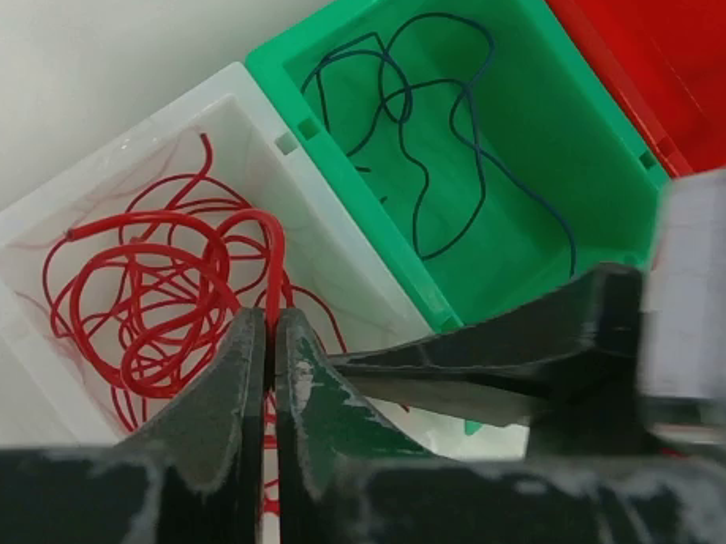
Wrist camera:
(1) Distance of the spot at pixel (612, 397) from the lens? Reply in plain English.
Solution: 16.1 centimeters or so.
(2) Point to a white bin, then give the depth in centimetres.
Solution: (15, 249), 21.2 centimeters
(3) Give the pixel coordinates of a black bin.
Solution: This image doesn't seem to have a black bin in it.
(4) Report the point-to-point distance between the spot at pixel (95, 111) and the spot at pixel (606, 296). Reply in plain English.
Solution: My estimate is 23.6 centimeters.
